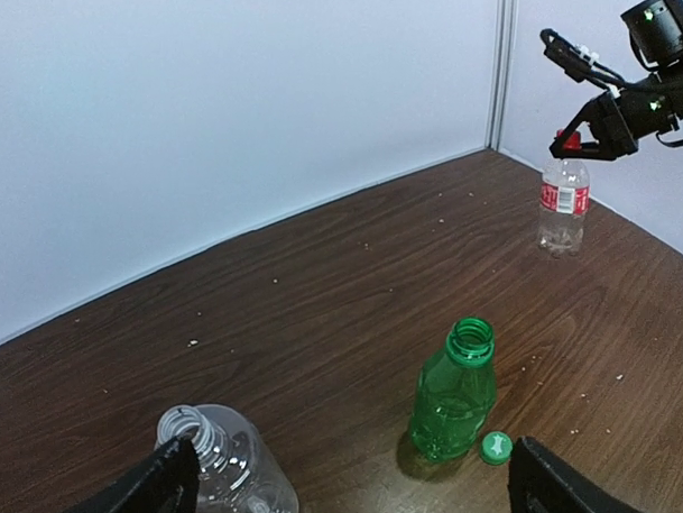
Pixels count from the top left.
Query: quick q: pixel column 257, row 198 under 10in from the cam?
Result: nope
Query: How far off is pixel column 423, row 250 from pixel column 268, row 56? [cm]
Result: 36.8cm
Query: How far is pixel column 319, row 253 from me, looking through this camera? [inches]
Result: 21.4in
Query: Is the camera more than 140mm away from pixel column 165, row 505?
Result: nope
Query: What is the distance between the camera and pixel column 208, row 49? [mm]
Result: 449mm
